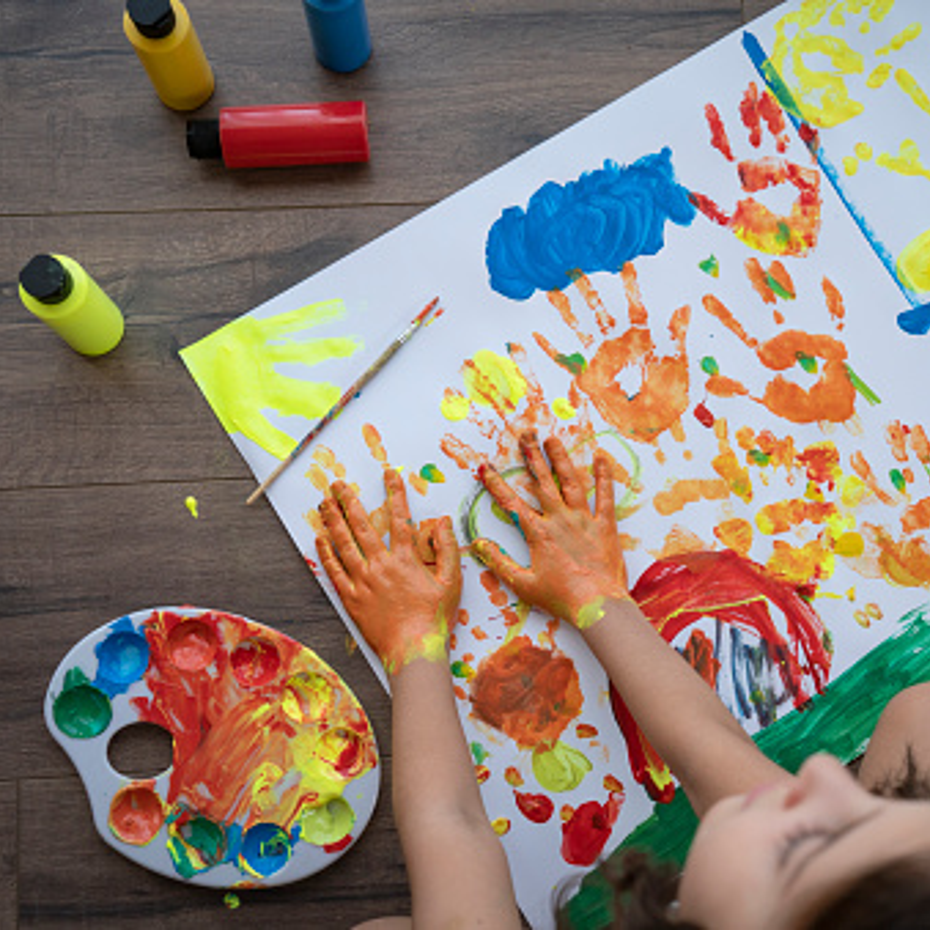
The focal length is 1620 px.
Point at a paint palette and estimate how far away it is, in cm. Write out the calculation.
Position in the image: (226, 747)
Opposite edges: (64, 659), (363, 827)
Size in pixels = sqrt((363 - 64)^2 + (827 - 659)^2) = 343 px
Actual size: about 23.8 cm
Distance = focal length * actual size / size in pixels = 1620 * 23.8 / 343 = 112.4 cm
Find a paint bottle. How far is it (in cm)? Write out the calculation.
Position in the image: (283, 135)
Opposite edges: (187, 141), (366, 133)
Size in pixels = sqrt((366 - 187)^2 + (141 - 133)^2) = 179 px
Actual size: about 12.9 cm
Distance = focal length * actual size / size in pixels = 1620 * 12.9 / 179 = 116.7 cm
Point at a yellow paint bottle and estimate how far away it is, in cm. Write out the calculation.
Position in the image: (72, 303)
Opposite edges: (26, 264), (116, 344)
Size in pixels = sqrt((116 - 26)^2 + (344 - 264)^2) = 120 px
Actual size: about 8.2 cm
Distance = focal length * actual size / size in pixels = 1620 * 8.2 / 120 = 110.7 cm
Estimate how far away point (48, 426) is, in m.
1.154
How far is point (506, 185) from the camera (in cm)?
119.6
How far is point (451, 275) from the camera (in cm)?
118.1
